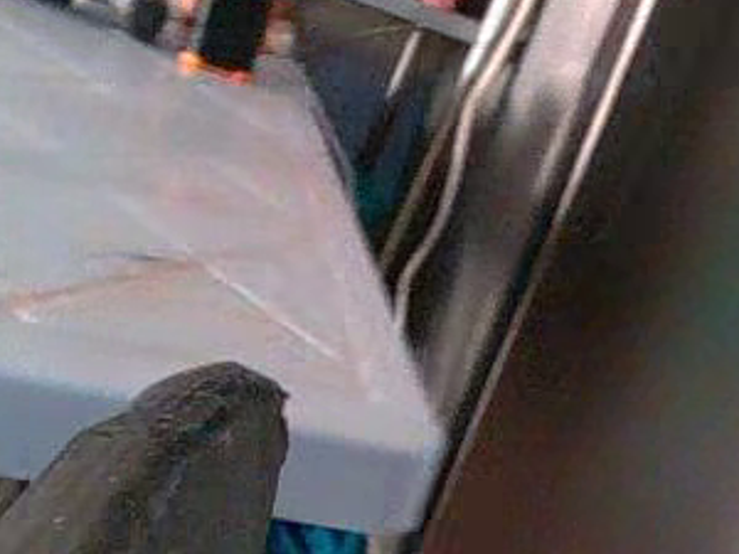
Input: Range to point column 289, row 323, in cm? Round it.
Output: 44 cm
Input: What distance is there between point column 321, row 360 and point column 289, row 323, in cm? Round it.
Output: 3 cm
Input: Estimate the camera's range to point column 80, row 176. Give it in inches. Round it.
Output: 20 in
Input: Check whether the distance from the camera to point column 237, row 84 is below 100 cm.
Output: Yes
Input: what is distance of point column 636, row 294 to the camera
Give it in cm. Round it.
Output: 96 cm
